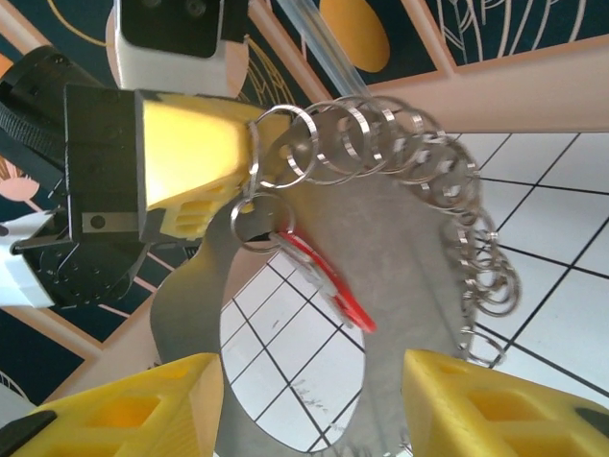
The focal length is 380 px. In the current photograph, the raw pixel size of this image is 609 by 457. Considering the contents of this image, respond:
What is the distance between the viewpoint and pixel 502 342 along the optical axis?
14.45 inches

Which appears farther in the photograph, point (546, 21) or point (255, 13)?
point (255, 13)

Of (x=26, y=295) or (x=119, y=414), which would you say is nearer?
(x=119, y=414)

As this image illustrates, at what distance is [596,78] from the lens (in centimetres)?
45.4

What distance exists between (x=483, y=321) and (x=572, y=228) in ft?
0.463

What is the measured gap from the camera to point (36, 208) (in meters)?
0.640

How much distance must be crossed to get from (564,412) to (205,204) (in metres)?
0.105

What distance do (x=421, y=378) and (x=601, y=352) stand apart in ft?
1.075

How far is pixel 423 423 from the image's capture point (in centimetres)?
7.8

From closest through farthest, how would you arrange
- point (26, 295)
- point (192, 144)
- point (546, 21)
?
point (192, 144), point (26, 295), point (546, 21)

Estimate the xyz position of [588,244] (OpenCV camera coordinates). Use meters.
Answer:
(0.288, 0.016, 0.382)

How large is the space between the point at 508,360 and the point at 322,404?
21.5cm

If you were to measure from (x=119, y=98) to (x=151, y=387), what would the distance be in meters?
0.130

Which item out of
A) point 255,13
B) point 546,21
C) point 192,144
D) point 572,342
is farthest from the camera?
point 255,13

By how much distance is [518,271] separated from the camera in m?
0.410

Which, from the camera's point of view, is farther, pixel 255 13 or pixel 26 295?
pixel 255 13

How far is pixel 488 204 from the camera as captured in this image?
51.0 cm

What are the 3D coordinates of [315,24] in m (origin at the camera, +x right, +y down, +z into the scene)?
(0.022, -0.413, 0.766)

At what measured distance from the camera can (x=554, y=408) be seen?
6.3 centimetres

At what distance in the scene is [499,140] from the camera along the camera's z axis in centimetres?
58.9

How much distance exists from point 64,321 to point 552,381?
770 mm

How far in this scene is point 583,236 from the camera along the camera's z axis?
0.391 metres

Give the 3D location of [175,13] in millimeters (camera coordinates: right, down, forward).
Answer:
(-56, -93, 164)
